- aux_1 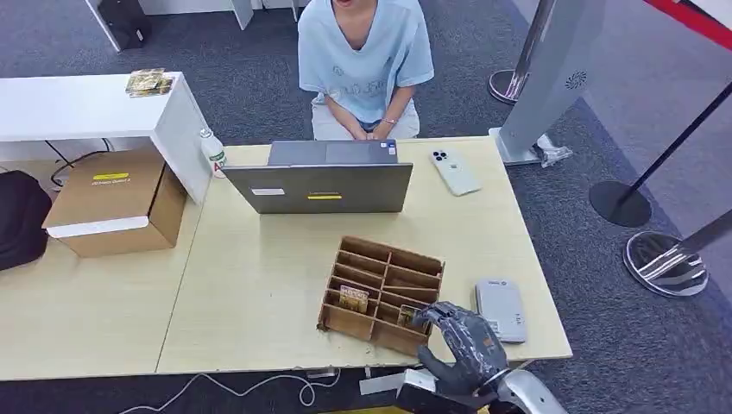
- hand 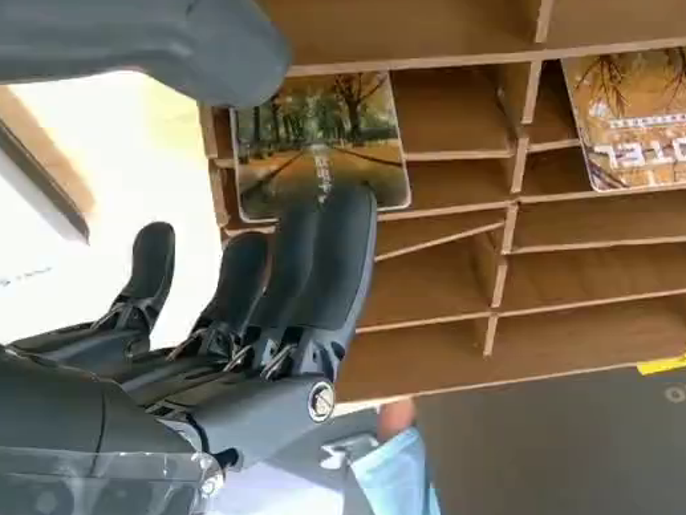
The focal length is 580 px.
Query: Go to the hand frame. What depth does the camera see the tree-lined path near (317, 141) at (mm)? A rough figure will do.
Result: 186
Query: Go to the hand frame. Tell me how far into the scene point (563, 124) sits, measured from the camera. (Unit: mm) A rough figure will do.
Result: 222
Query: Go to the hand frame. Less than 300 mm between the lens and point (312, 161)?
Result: yes
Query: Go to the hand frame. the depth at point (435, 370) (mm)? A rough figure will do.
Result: 264
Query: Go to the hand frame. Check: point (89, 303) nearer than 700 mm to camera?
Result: yes
